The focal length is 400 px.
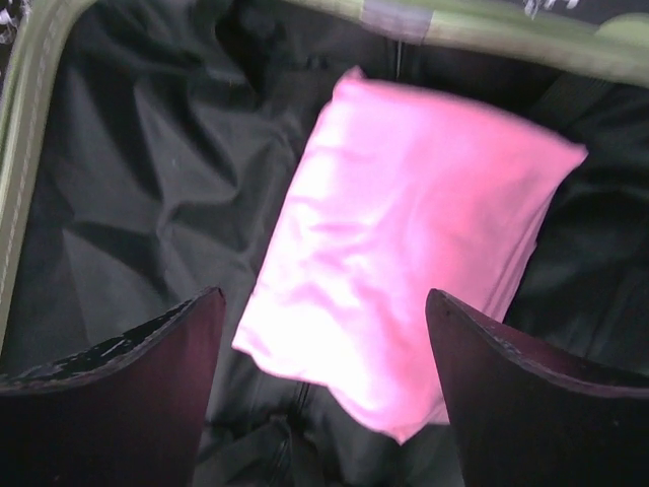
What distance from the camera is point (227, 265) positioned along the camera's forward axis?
1.005 ft

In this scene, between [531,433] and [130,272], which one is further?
[130,272]

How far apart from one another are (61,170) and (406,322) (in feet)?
0.81

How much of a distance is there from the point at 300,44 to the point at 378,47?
0.05 meters

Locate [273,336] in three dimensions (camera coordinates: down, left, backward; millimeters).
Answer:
(65, 41, -292)

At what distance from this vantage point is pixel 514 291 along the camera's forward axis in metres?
0.27

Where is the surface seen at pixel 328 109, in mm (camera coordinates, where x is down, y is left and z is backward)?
(-91, 0, -259)

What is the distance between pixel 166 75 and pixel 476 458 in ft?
0.98

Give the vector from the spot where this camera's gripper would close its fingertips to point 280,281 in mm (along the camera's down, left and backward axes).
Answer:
(5, 33, -139)

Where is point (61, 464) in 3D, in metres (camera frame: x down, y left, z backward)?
(0.034, 0.042, -0.062)

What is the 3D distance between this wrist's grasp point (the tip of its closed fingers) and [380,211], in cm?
12.3

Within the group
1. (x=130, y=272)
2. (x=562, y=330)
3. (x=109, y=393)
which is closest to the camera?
(x=109, y=393)

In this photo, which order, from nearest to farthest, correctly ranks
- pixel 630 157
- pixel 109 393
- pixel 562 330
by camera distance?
1. pixel 109 393
2. pixel 630 157
3. pixel 562 330

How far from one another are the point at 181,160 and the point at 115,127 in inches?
1.91

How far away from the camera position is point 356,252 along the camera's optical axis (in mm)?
268

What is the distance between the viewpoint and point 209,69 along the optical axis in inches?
11.46

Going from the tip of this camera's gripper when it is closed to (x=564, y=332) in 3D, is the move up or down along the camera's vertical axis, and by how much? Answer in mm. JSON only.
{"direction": "down", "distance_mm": 34}

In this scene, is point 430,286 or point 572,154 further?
point 430,286

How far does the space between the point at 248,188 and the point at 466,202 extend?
15.6cm

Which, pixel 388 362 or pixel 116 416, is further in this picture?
pixel 388 362

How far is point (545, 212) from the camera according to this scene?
0.25m

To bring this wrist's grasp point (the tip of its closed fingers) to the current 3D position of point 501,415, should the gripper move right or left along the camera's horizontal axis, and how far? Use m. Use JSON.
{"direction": "right", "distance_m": 0.039}

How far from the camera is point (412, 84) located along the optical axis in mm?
245

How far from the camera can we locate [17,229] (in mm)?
243

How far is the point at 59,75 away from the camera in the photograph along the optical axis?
23.2 cm

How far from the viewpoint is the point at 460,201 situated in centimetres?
24.3

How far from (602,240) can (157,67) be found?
1.047ft
